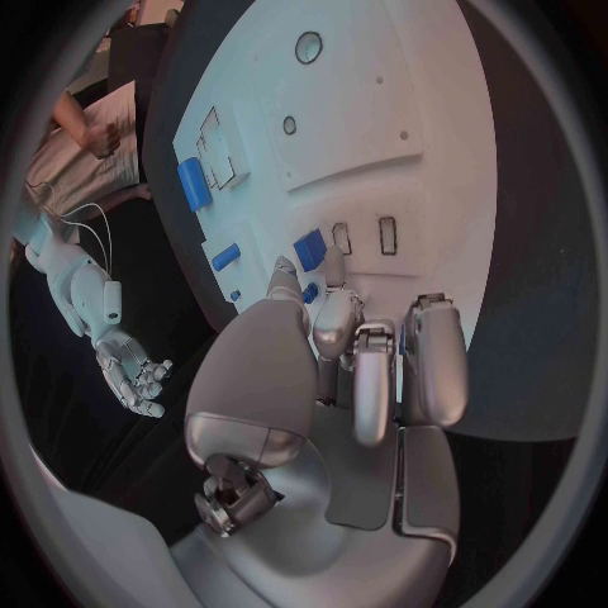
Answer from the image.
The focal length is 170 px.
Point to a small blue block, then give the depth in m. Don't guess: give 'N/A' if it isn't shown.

<310, 247>, 0.135 meters

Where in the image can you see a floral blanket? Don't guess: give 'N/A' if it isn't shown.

N/A

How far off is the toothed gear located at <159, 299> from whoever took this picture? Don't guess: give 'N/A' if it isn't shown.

N/A

